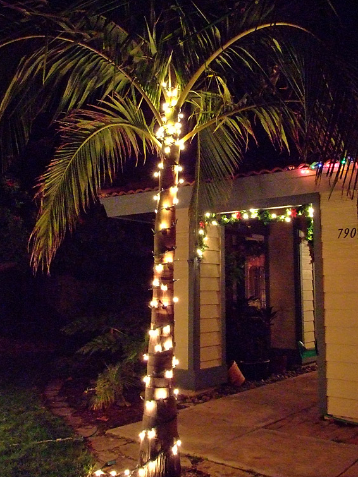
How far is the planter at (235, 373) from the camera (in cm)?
789.1
